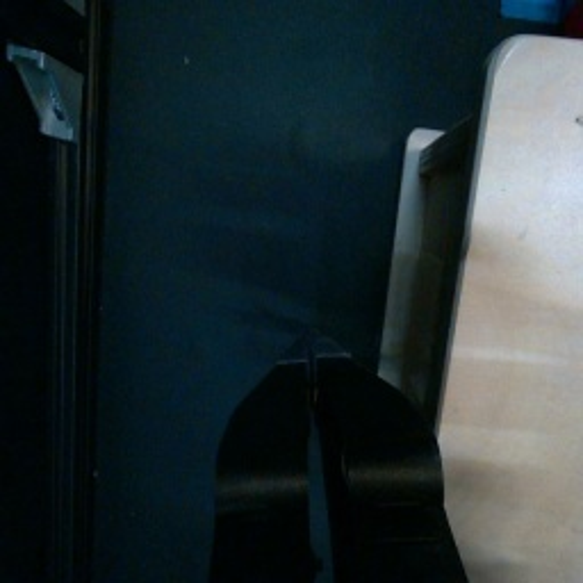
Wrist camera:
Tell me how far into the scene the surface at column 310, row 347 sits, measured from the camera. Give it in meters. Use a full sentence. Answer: The surface at column 310, row 347 appears at a camera distance of 0.124 meters.
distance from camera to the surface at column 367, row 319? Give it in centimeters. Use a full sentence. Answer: In this image, the depth of the surface at column 367, row 319 is roughly 24.1 centimeters.
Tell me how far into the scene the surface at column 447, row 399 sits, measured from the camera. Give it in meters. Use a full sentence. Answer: The camera is separated from the surface at column 447, row 399 by 0.115 meters.
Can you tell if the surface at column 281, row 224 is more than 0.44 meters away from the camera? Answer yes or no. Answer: no
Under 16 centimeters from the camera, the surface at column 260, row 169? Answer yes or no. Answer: no
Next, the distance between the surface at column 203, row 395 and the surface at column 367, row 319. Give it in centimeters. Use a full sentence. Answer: Measured in 3D, the distance from the surface at column 203, row 395 to the surface at column 367, row 319 is 12.2 centimeters.
